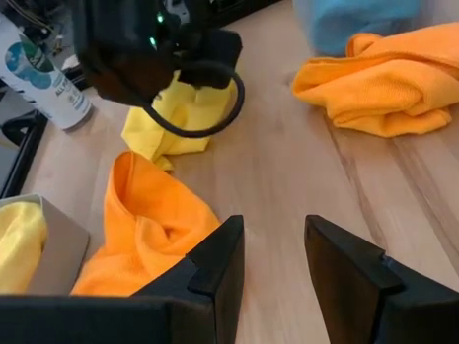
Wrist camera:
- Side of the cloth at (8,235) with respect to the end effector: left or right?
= left
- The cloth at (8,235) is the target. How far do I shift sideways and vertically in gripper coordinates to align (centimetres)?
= 26.2 to the left / 11.4 down
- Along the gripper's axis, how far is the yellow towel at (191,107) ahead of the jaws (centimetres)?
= 31.1
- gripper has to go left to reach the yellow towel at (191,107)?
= Yes
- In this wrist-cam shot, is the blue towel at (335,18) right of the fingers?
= Yes
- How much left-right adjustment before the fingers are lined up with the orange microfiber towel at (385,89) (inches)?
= 4.6 to the right
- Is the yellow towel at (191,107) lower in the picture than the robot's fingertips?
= No
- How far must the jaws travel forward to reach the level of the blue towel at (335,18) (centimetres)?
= 31.6
